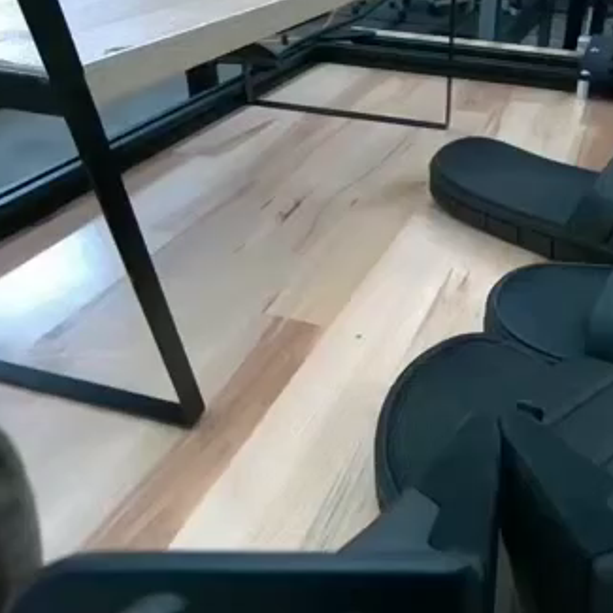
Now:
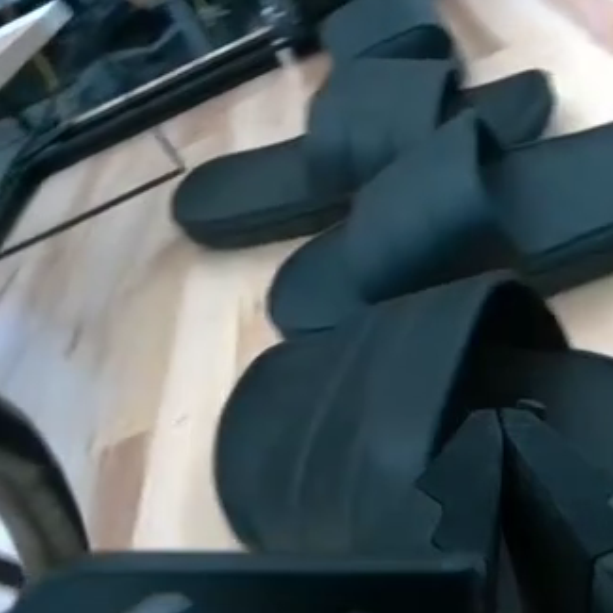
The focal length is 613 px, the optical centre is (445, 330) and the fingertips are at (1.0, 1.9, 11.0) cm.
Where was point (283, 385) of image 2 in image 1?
[481, 376]
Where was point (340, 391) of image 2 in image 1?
[558, 422]
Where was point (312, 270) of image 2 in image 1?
[541, 292]
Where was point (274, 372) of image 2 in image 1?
[474, 358]
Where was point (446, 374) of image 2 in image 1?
out of view
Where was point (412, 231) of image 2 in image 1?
out of view
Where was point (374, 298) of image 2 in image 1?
[594, 353]
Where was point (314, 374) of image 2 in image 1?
[520, 386]
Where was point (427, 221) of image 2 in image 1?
out of view
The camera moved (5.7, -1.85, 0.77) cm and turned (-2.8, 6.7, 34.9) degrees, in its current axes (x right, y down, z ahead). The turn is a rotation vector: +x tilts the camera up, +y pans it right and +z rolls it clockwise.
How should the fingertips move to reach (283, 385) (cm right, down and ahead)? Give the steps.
Match in image 1: (481, 376)
Lens distortion: small
With the camera's turn undone = (481, 376) rotated by (2.8, -6.7, -34.9) degrees = (425, 340)
Shift in x = 425 - 283 = 142 px
Pixels from centre = 425 - 445 = -20 px
Depth = (focal length × move right - pixels from centre × move ahead) / shift = (613 × 5.7 - (-20) × 0.77) / 142 = (3494.1 - (-15.4)) / 142 = 3509.5 / 142 = 24.7 cm
Right of the camera = (x - centre x) × depth / focal length = (283 - 445) × 24.7 / 613 = -6.5 cm
Down from the camera = (y - centre y) × depth / focal length = (385 - 330) × 24.7 / 613 = 2.2 cm
Offset = (right, down, depth) - fingertips = (-6.5, 2.2, 24.7) - (1.0, 1.9, 11.0) = (-7.5, 0.3, 13.7) cm
Between the fingers? no
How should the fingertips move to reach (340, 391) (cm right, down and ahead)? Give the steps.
Match in image 1: (558, 422)
Lens distortion: small
With the camera's turn undone = (558, 422) rotated by (2.8, -6.7, -34.9) degrees = (512, 334)
Shift in x = 512 - 340 = 172 px
Pixels from centre = 512 - 445 = 67 px
Depth = (focal length × move right - pixels from centre × move ahead) / shift = (613 × 5.7 - 67 × 0.77) / 172 = (3494.1 - 51.59) / 172 = 3442.51 / 172 = 20.0 cm
Right of the camera = (x - centre x) × depth / focal length = (340 - 445) × 20.0 / 613 = -3.4 cm
Down from the camera = (y - centre y) × depth / focal length = (391 - 330) × 20.0 / 613 = 2.0 cm
Offset = (right, down, depth) - fingertips = (-3.4, 2.0, 20.0) - (1.0, 1.9, 11.0) = (-4.4, 0.1, 9.0) cm
Between the fingers? no
